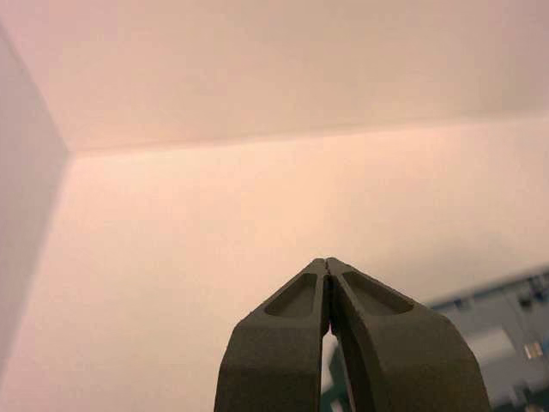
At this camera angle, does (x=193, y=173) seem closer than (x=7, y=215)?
No

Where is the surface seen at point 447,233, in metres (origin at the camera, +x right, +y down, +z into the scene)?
(0.276, 0.045, 0.573)

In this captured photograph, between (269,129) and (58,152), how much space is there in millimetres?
354

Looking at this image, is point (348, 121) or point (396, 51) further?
point (348, 121)

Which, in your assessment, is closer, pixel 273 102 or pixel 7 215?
pixel 7 215

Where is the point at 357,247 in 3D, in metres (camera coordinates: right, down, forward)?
(0.127, 0.064, 0.562)

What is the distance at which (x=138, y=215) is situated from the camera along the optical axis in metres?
0.614

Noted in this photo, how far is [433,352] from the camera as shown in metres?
0.071

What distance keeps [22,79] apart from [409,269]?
0.620m

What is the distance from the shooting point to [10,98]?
52.2 centimetres

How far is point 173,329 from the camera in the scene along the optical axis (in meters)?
0.492

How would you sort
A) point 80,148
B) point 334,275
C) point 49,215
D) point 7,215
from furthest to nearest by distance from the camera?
1. point 80,148
2. point 49,215
3. point 7,215
4. point 334,275

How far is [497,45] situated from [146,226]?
65.8 cm

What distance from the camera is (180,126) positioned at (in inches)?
26.08

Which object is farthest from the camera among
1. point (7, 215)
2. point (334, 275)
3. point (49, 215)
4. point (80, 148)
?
point (80, 148)

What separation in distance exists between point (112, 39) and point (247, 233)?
33.8 centimetres

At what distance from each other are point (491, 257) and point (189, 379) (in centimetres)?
46.1

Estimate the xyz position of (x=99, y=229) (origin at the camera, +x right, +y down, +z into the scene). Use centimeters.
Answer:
(-27.1, 3.7, 59.7)

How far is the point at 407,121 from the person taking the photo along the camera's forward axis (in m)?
0.709

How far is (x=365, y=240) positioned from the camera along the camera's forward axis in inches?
22.40

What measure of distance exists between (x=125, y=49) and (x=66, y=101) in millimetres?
138

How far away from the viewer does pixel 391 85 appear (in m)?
0.645

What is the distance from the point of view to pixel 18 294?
20.06 inches
